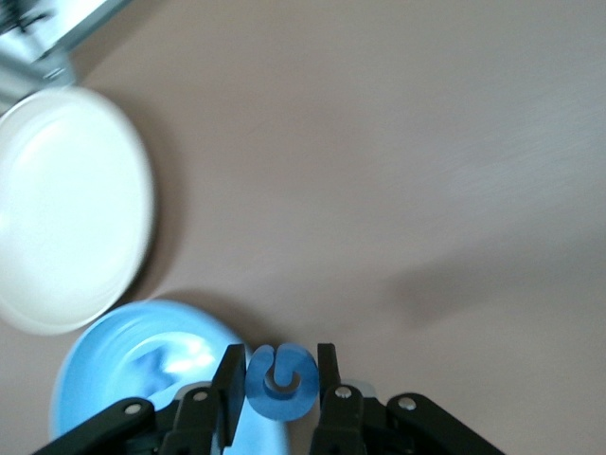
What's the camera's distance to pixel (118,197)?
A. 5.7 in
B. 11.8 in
B
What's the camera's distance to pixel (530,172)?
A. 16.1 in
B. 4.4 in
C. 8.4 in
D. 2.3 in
C
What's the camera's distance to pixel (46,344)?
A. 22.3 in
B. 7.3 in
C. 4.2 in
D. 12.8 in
D
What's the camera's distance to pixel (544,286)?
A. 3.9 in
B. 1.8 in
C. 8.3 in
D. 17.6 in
C
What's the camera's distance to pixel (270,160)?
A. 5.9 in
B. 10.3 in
B
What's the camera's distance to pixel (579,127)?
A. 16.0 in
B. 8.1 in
B
